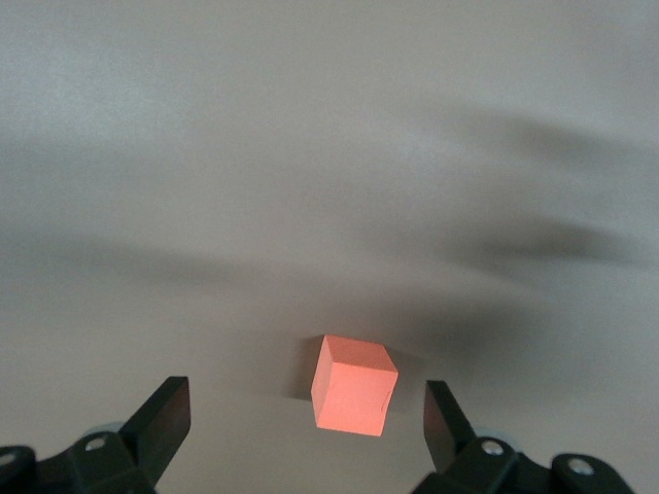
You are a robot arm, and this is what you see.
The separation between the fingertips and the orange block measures 7.2 inches.
